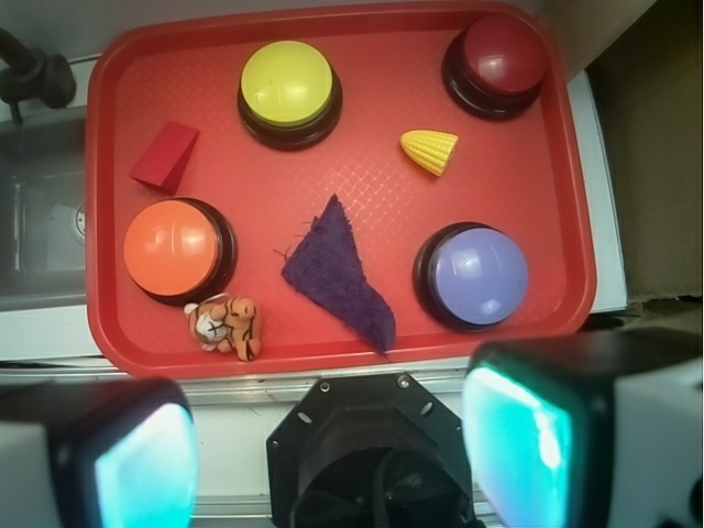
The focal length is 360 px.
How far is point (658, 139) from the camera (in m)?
0.266
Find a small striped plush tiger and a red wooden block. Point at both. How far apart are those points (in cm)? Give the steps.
Small striped plush tiger: pixel (228, 323), depth ≈ 28.3 cm
Red wooden block: pixel (166, 155), depth ≈ 30.9 cm
Gap across the image ≈ 15.5 cm
Depth gap = 30.9 - 28.3 = 2.6 cm
Total distance = √(gap across the image² + depth gap²) = √(15.5² + 2.6²) = 15.7 cm
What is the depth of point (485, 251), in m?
0.273
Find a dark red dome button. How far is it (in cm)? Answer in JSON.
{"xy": [502, 61], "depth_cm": 28.7}
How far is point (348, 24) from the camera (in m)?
0.315
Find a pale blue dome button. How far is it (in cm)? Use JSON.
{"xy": [475, 275], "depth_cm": 27.2}
